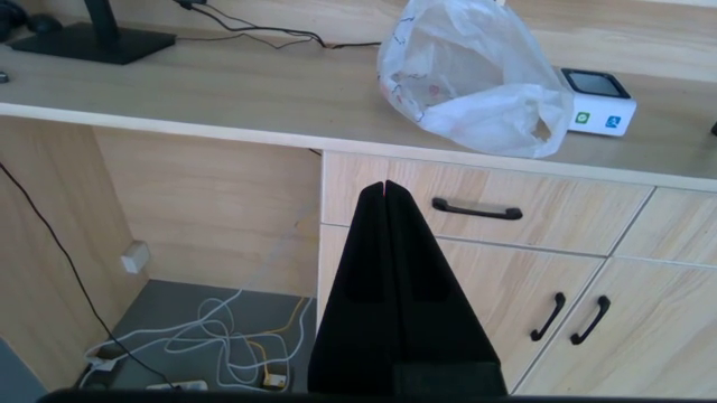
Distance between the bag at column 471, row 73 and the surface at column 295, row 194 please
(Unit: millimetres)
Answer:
701
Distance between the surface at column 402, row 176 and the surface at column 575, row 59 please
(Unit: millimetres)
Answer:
639
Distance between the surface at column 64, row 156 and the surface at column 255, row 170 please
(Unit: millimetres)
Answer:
516
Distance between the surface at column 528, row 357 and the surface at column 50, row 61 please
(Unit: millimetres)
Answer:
1072
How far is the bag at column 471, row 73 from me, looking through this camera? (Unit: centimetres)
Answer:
66.7
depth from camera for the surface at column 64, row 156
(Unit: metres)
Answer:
1.002
